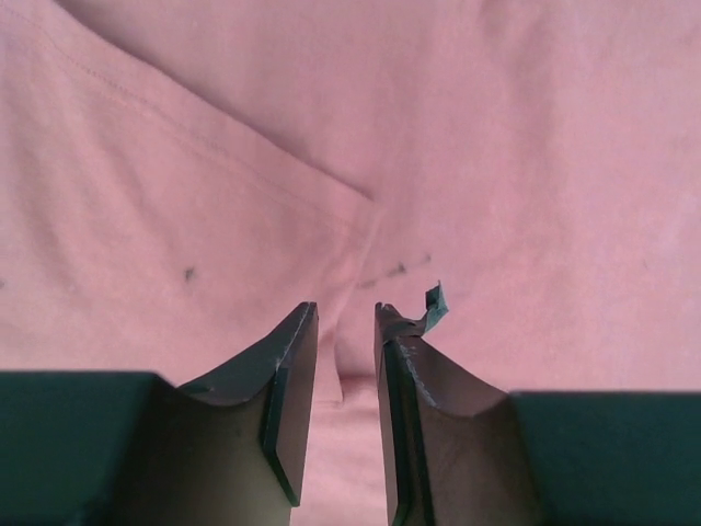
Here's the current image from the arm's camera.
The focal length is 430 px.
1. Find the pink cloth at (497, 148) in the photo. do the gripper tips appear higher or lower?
Lower.
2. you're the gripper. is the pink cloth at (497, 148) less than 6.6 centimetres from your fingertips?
No.
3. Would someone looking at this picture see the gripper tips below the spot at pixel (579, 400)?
No.
